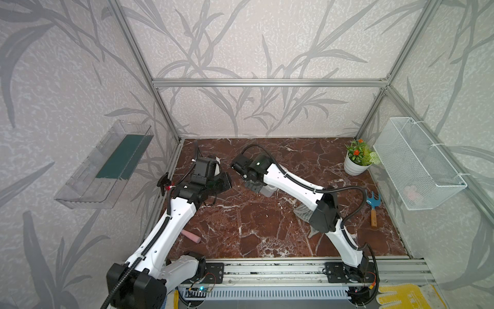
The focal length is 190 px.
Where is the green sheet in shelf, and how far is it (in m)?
(124, 162), 0.638 m
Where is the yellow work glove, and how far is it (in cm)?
(405, 293), 70.6 cm
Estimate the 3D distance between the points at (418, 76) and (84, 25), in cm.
126.5
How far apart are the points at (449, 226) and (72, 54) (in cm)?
137.6
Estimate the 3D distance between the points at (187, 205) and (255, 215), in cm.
46.8
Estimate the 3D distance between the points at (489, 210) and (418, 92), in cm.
50.3
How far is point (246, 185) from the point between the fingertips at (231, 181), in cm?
7.3
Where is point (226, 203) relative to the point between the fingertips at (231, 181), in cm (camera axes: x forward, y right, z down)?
15.4, -4.8, 13.0
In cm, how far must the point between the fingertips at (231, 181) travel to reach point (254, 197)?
22.2
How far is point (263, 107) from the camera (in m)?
1.101
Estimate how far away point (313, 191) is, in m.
0.545
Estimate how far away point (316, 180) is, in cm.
103.0
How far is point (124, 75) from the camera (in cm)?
79.7
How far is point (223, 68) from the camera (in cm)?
92.2
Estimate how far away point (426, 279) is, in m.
0.738
